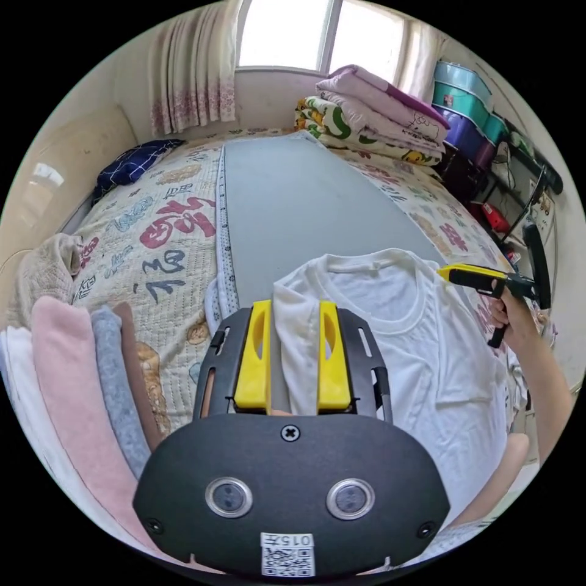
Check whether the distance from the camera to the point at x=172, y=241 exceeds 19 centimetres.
Yep

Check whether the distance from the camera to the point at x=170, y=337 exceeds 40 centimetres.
Nope

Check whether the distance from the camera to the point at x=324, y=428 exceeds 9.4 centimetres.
Nope

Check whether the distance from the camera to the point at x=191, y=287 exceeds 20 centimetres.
Yep

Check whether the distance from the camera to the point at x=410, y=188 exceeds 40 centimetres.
Yep

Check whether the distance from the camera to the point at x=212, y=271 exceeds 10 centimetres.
Yep

